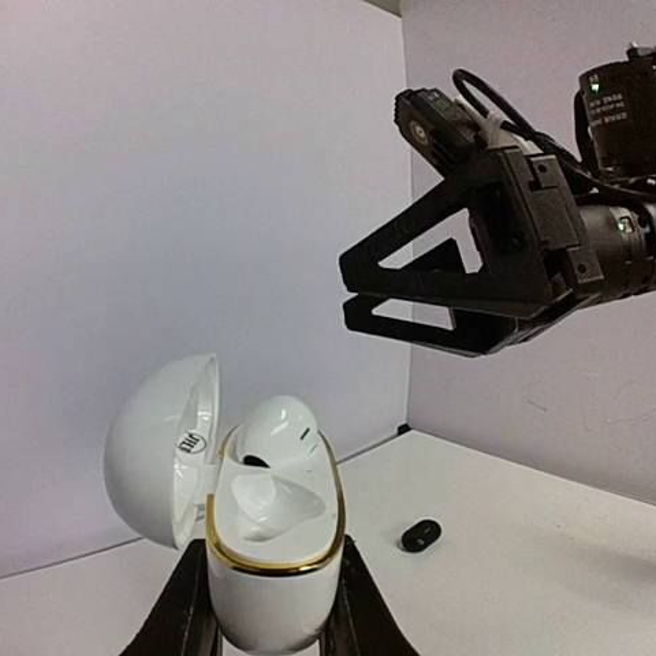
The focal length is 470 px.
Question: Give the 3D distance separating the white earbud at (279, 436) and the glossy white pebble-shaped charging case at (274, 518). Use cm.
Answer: 2.0 cm

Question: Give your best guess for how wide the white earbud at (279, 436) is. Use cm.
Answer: 1.6 cm

